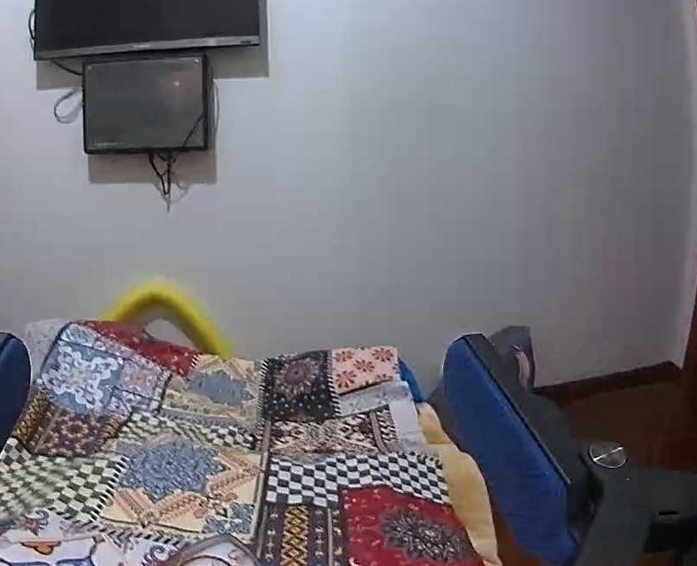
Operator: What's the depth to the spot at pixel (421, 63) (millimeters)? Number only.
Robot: 1601
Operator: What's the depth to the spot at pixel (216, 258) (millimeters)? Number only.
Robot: 1666
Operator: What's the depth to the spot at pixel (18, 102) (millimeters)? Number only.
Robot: 1440
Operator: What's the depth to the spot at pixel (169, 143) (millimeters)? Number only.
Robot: 1484
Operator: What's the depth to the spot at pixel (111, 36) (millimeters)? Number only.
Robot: 1372
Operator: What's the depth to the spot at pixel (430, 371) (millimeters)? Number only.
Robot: 1873
